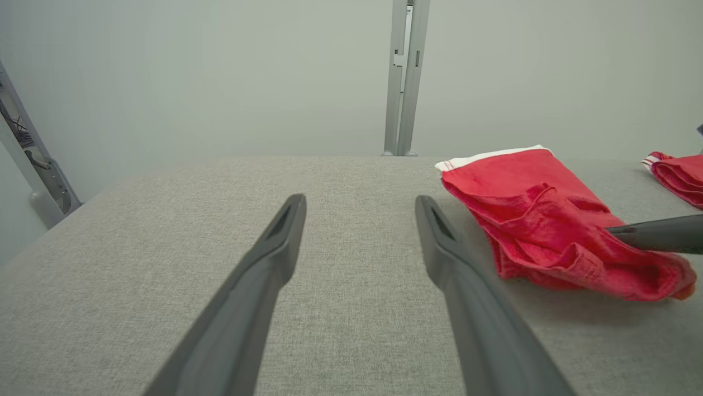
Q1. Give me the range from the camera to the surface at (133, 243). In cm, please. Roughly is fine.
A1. approx. 28 cm

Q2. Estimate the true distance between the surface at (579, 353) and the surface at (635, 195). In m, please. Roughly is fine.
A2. approx. 0.30 m

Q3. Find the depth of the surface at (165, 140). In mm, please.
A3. approx. 760 mm

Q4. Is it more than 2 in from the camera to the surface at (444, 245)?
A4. yep

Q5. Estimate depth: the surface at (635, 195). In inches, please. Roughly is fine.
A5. approx. 14 in

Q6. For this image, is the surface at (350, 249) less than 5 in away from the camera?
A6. nope

